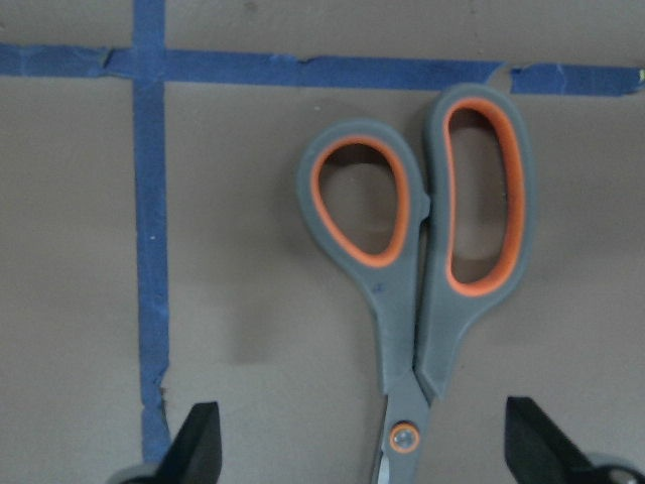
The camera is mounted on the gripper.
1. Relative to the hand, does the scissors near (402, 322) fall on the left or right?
right
